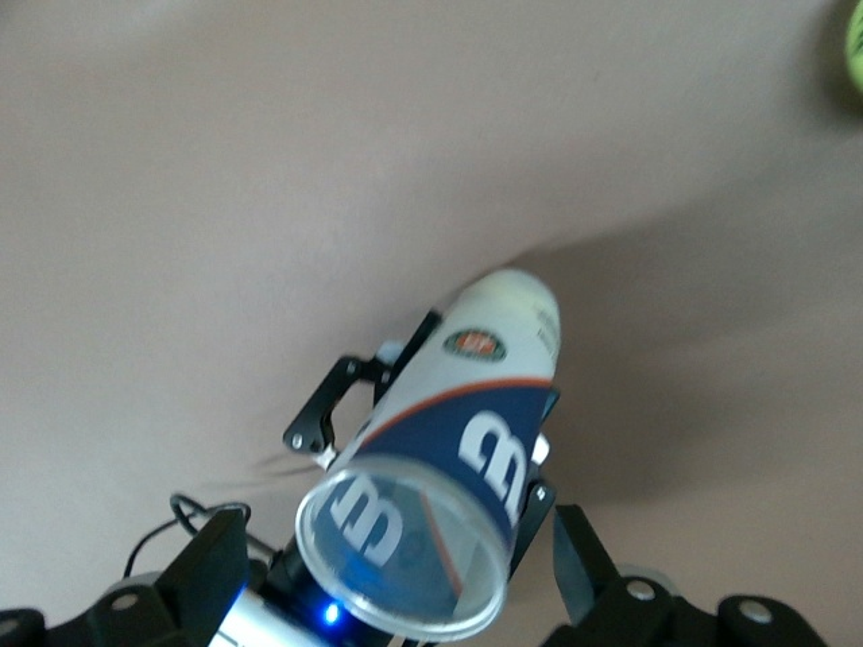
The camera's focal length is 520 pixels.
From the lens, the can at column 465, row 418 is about 17.4 centimetres away.
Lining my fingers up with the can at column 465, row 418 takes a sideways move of 2.1 centimetres right.
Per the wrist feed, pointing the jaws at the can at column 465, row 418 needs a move up.
